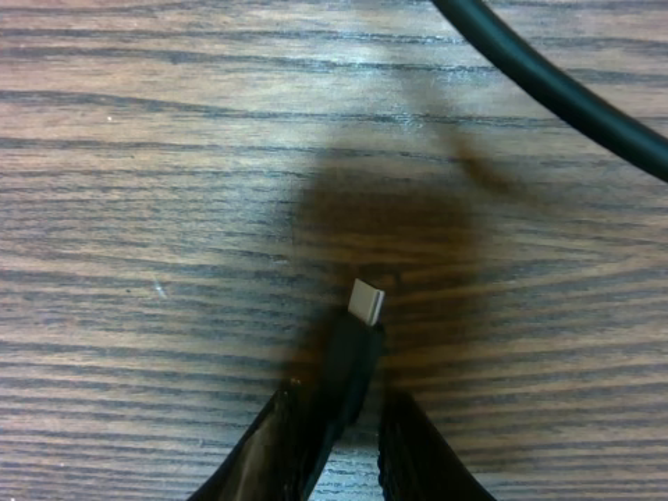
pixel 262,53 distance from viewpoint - 9 cm
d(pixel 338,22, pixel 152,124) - 4 cm
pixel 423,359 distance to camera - 10 cm
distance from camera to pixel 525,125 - 9 cm
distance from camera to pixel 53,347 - 10 cm
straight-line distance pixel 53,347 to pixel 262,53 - 8 cm
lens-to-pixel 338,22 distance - 9 cm
